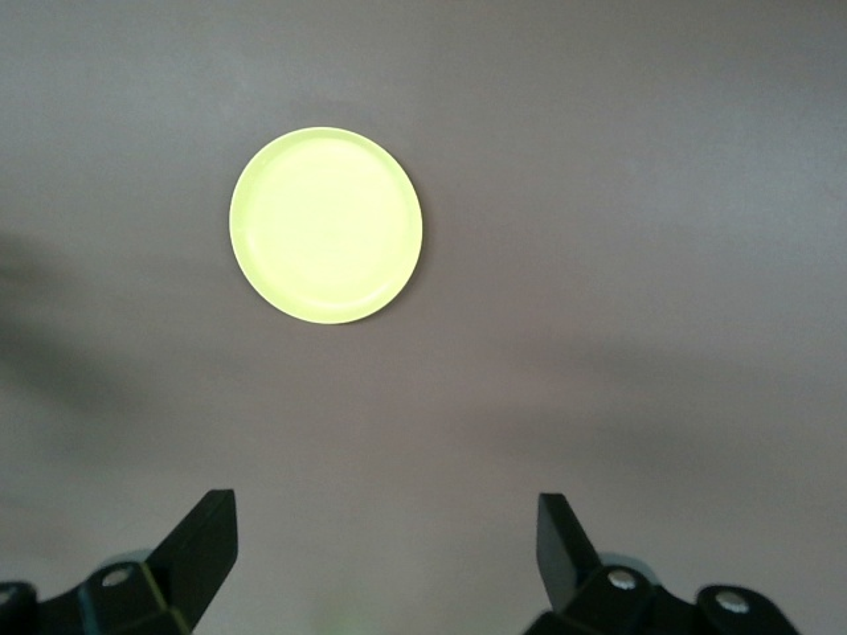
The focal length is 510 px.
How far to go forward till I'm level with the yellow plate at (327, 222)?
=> 0.353 m
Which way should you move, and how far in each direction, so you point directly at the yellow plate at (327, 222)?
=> 0.083 m left / 0.114 m up
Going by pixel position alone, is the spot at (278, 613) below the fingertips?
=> yes
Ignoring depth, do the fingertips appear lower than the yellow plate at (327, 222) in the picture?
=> yes
